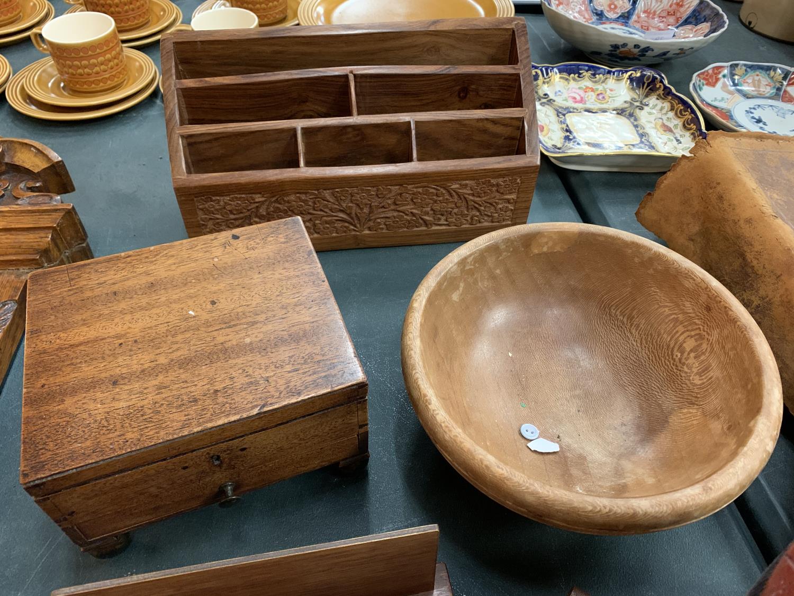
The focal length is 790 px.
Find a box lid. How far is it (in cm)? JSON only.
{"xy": [177, 349], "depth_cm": 56.3}
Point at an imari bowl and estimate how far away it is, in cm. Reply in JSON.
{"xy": [611, 117], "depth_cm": 90.6}
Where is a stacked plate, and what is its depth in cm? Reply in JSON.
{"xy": [73, 105], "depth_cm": 87.3}
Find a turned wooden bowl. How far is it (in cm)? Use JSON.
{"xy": [590, 379], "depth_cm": 65.4}
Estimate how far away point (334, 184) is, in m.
0.705
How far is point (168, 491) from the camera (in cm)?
56.2
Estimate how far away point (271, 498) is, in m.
0.624
